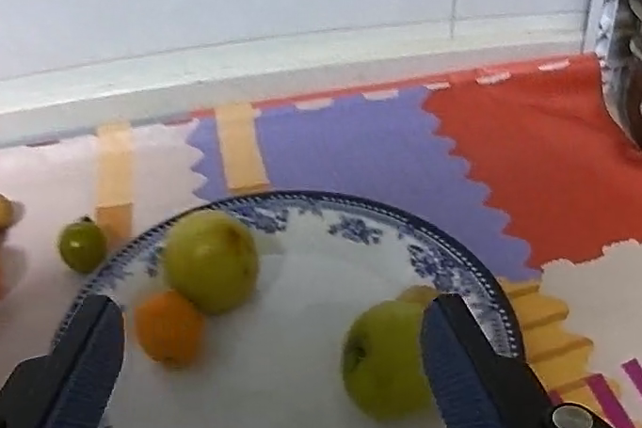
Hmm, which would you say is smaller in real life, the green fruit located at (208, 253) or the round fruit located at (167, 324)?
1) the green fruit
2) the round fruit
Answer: 2)
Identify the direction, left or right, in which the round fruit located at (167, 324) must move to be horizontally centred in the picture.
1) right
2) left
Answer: 1)
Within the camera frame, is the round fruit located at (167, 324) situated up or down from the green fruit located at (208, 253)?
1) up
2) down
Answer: 2)
